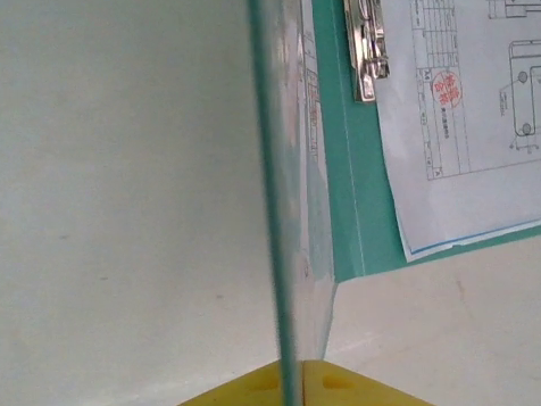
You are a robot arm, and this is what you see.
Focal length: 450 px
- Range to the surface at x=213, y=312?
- Maybe 247 mm.
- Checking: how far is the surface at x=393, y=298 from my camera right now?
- About 278 mm from the camera.
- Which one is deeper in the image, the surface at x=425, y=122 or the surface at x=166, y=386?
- The surface at x=425, y=122 is further away.
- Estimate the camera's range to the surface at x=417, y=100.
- It's roughly 277 mm from the lens.
